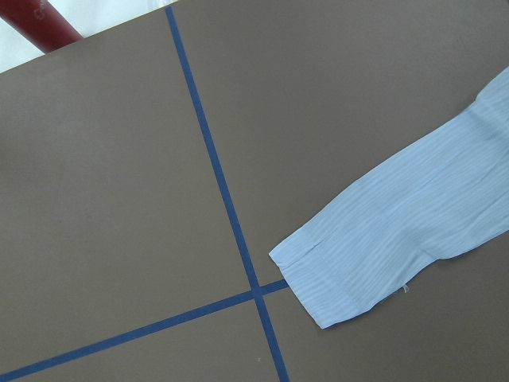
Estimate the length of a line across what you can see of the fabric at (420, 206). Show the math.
True span ~ 12.4 cm
Edges: (386, 161), (457, 255)
Span in the image = sqrt((457 - 386)**2 + (255 - 161)**2) = 118 px
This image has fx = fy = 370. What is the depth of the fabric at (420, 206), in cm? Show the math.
Depth = focal length * true span / span in the image = 370 * 12.4 / 118 = 38.9 cm
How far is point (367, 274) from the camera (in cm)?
39.9
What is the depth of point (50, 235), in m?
0.458
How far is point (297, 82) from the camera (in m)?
0.455
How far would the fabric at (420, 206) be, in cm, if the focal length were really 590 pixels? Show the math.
Depth = focal length * true span / span in the image = 590 * 12.4 / 118 = 62.0 cm
